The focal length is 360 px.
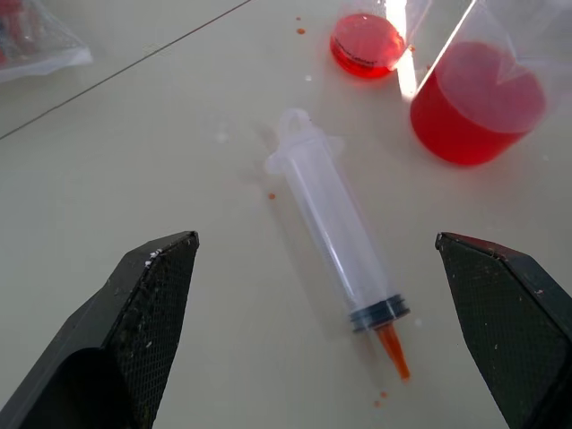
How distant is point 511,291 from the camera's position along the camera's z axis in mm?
70

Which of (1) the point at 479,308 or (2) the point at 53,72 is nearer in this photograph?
(1) the point at 479,308

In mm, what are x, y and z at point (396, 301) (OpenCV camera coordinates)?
(62, 49, 198)

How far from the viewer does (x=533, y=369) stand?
0.207 feet

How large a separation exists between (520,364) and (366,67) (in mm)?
272

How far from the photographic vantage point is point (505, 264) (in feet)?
0.238

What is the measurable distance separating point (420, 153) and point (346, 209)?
0.101 m

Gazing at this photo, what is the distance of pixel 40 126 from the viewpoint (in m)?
0.261

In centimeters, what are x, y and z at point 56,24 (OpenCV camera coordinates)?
(-19.4, -16.1, 29.7)

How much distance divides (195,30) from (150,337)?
12.14 inches

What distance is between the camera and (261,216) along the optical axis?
24.2cm

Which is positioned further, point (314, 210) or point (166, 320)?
point (314, 210)

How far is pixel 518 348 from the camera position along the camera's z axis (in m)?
0.067

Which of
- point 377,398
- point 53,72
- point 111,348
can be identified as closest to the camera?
point 111,348

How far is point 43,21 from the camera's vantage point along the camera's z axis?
28.4 cm

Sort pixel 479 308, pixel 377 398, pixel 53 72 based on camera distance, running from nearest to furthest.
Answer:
pixel 479 308 → pixel 377 398 → pixel 53 72

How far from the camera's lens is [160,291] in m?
0.072

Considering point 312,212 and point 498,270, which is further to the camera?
point 312,212

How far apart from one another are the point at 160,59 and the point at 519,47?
0.256 m

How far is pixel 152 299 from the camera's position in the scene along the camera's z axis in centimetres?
6.9

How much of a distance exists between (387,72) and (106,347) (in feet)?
1.005

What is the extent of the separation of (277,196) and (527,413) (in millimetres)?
198

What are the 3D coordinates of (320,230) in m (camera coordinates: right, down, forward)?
(0.022, 0.010, 0.222)
